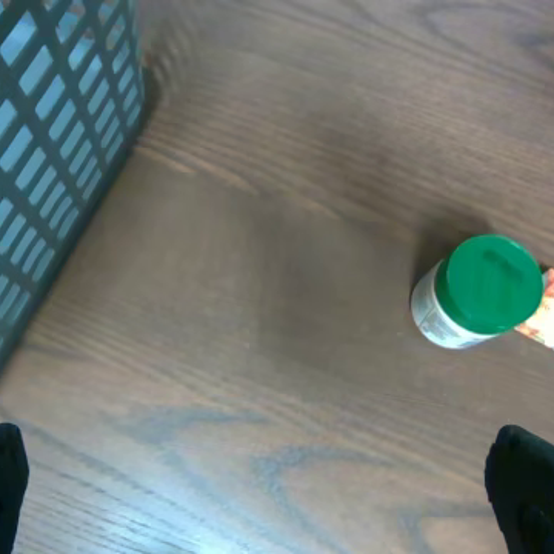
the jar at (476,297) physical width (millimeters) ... 60
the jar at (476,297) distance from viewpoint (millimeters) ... 330
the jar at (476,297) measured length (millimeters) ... 95
